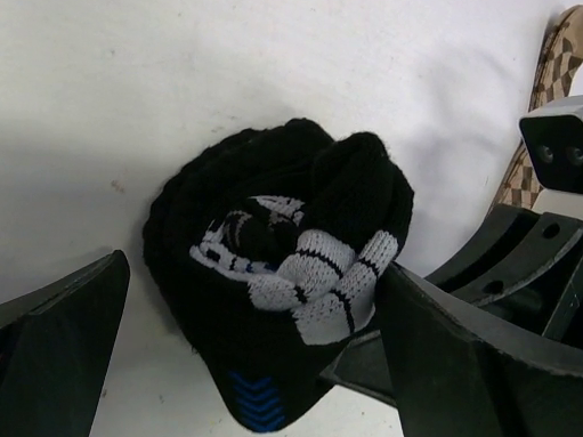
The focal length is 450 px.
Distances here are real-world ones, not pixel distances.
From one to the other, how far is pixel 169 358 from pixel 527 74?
0.404 meters

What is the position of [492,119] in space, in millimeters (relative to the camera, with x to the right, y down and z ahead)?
(163, -81, 371)

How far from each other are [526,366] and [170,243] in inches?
4.46

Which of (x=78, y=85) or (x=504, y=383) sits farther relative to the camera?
(x=78, y=85)

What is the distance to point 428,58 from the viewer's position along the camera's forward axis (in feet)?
0.963

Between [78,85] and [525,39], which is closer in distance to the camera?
[78,85]

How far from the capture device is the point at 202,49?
175 millimetres

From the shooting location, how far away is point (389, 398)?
0.186m

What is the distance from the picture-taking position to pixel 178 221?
0.508 ft

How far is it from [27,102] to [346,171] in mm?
101

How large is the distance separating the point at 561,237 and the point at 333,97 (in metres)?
0.121

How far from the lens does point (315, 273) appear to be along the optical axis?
0.132 metres

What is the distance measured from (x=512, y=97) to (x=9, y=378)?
42.3 cm

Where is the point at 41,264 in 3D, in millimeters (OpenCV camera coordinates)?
(-82, 15, 141)

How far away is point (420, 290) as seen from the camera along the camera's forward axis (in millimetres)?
115

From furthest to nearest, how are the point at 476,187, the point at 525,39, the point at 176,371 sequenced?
the point at 525,39 → the point at 476,187 → the point at 176,371

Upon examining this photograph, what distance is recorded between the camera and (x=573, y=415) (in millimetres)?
57

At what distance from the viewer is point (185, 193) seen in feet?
0.524

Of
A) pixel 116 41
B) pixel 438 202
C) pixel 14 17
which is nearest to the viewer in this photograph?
pixel 14 17

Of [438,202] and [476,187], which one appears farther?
[476,187]

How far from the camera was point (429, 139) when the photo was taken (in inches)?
11.97

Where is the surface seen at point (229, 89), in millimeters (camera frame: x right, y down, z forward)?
(-26, -54, 186)

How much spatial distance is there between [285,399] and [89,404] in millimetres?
76
